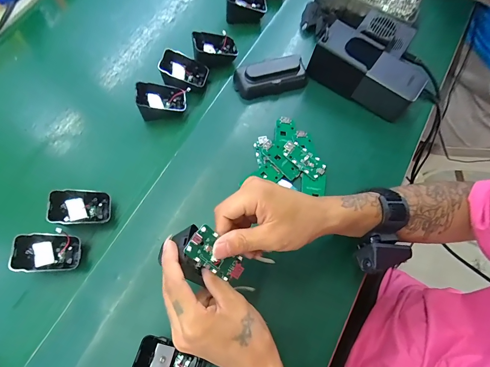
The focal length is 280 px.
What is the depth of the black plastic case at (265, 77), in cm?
42.7
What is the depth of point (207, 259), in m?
0.261
